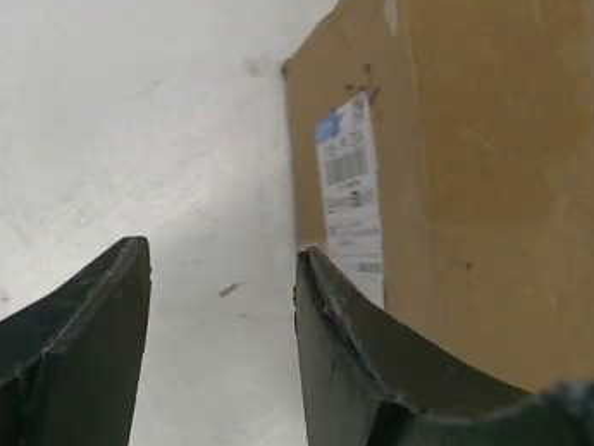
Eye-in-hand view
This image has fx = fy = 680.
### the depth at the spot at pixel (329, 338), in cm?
9.7

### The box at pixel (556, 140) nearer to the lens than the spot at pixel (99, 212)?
yes

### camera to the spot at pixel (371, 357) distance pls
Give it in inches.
3.4

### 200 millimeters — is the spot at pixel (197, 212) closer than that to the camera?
no

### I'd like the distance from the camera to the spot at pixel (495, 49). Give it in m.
0.202

